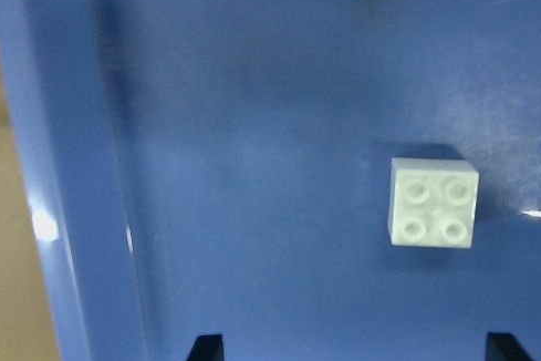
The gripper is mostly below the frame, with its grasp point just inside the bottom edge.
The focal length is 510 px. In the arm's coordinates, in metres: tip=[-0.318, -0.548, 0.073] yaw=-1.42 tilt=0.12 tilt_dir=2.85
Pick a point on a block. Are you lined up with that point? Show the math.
Block: pixel (434, 192)
Going straight down, the gripper lands at: (354, 250)
Offset right in the picture ≈ 0.031 m
Offset up in the picture ≈ 0.034 m
Picture right, in the arm's axes = (cos(yaw), sin(yaw)) = (cos(-1.42), sin(-1.42)) = (0.150, -0.989)
Picture up, in the arm's axes = (-sin(yaw), cos(yaw)) = (0.989, 0.150)
Move = offset right * picture right + offset up * picture up = 0.031 * (0.150, -0.989) + 0.034 * (0.989, 0.150) = (0.038, -0.026) m
Goal = tip + move = (-0.318, -0.548) + (0.038, -0.026) = (-0.280, -0.574) m
Length of the move = sqrt(0.038^2 + (-0.026)^2) = 0.046 m
Lined up (within 0.02 m)? 0.046 >= 0.02, so no
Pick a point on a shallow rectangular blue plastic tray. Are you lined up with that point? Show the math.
Shallow rectangular blue plastic tray: pixel (222, 64)
Going straight down, the gripper lands at: (354, 250)
Offset right in the picture ≈ -0.056 m
Offset up in the picture ≈ 0.086 m
Picture right, in the arm's axes = (cos(yaw), sin(yaw)) = (cos(-1.42), sin(-1.42)) = (0.150, -0.989)
Picture up, in the arm's axes = (-sin(yaw), cos(yaw)) = (0.989, 0.150)
Move = offset right * picture right + offset up * picture up = -0.056 * (0.150, -0.989) + 0.086 * (0.989, 0.150) = (0.077, 0.068) m
Goal = tip + move = (-0.318, -0.548) + (0.077, 0.068) = (-0.241, -0.480) m
Length of the move = sqrt(0.077^2 + 0.068^2) = 0.103 m
Lined up (within 0.02 m)? 0.103 >= 0.02, so no
